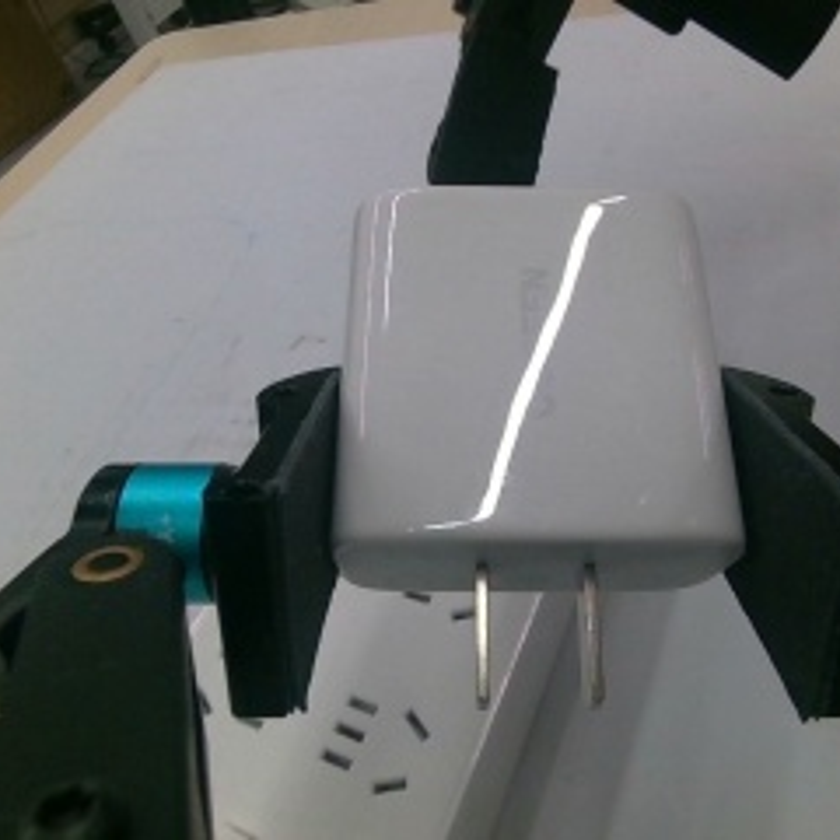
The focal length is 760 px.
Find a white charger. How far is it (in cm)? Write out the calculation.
Pixel: (537, 481)
Edge pixels: (341, 446), (729, 446)
Size in pixels = 729 − 341 = 388 px
Actual size ≈ 4.6 cm
Distance from the camera = focal length × actual size / size in pixels = 760 × 4.6 / 388 = 9.0 cm
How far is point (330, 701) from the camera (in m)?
0.179
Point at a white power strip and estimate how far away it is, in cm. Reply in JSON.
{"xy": [390, 764], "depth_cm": 16.7}
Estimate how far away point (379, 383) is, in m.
0.093
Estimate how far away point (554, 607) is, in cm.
19.0
